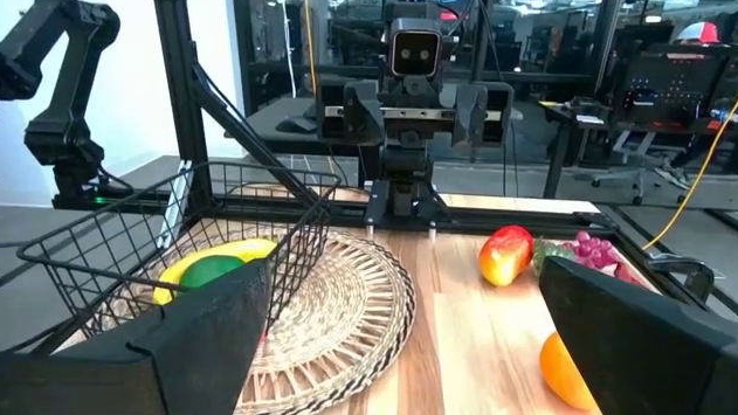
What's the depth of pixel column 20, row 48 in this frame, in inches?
22.5 inches

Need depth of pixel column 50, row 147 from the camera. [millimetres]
653 millimetres

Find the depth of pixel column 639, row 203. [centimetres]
291.0 centimetres

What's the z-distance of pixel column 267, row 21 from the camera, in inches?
136.2 inches

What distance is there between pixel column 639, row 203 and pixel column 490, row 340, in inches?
125.4 inches

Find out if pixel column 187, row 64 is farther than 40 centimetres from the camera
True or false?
true

